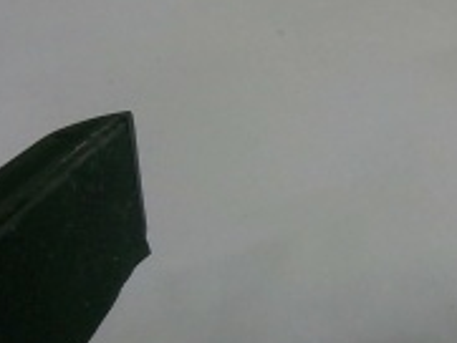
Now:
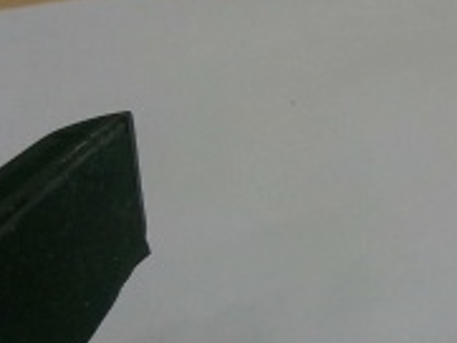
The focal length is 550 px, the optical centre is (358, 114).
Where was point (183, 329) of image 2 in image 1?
[148, 275]
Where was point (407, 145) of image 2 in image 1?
[405, 75]
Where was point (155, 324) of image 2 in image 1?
hidden
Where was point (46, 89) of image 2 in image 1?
[23, 24]
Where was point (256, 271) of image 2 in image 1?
[230, 213]
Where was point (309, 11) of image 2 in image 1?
out of view
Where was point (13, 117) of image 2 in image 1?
out of view
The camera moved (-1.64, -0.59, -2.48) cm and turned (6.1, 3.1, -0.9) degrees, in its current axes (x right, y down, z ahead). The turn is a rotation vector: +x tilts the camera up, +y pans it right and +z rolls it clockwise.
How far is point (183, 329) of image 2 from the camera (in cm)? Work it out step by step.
In image 1: (148, 275)
Lens distortion: small
Without the rotation = (148, 275) rotated by (-6.1, -3.1, 0.9) degrees = (101, 342)
Parallax in x = 101 − 183 = -82 px
Pixels from centre = 101 − 358 = -257 px
Depth = (focal length × move right − pixels from centre × move ahead) ÷ parallax = (550 × (-1.64) − (-257) × (-2.48)) ÷ (-82) = (-902 − 637.36) ÷ (-82) = -1539.36 ÷ (-82) = 18.8 cm
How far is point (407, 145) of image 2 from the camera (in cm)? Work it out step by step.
In image 1: (405, 75)
Lens distortion: small
Without the rotation = (405, 75) rotated by (-6.1, -3.1, 0.9) degrees = (375, 134)
Parallax in x = 375 − 407 = -32 px
Pixels from centre = 375 − 358 = 17 px
Depth = (focal length × move right − pixels from centre × move ahead) ÷ parallax = (550 × (-1.64) − 17 × (-2.48)) ÷ (-32) = (-902 − (-42.16)) ÷ (-32) = -859.84 ÷ (-32) = 26.9 cm
